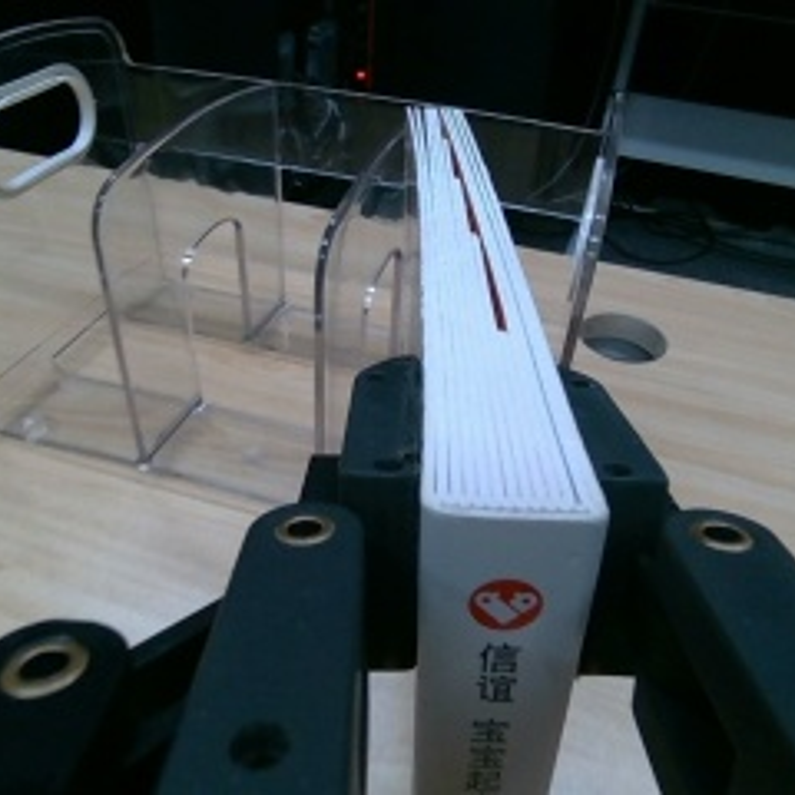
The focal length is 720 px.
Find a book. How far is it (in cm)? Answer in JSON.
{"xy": [491, 412], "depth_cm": 8.1}
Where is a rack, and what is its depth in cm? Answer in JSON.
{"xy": [213, 316], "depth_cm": 39.7}
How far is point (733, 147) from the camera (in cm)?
161.1
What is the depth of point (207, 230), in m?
0.309
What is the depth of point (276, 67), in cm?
152.0
